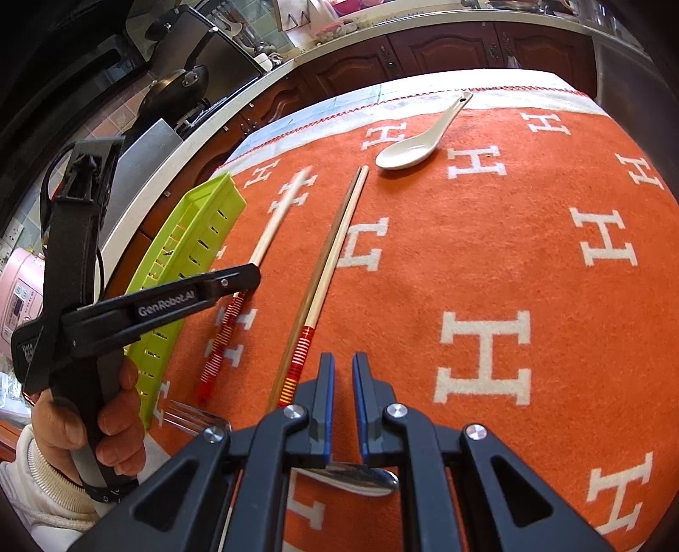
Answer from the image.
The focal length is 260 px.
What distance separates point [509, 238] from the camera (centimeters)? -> 12.4 cm
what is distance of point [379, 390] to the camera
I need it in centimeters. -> 9.4 cm
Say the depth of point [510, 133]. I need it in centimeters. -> 16.3 cm
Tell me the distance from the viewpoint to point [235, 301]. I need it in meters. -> 0.197 m
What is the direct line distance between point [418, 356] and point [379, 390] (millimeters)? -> 35 mm
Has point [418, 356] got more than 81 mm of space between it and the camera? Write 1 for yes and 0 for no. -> 1
